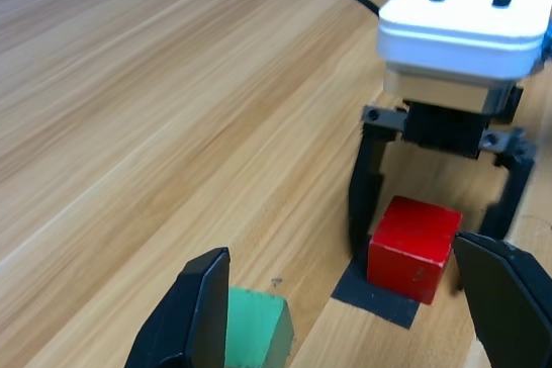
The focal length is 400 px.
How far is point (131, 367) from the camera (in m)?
0.07
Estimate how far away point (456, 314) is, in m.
0.23
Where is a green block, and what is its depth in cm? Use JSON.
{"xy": [260, 327], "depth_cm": 19.1}
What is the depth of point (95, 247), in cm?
28.6
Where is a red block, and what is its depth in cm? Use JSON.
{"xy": [410, 243], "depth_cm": 21.9}
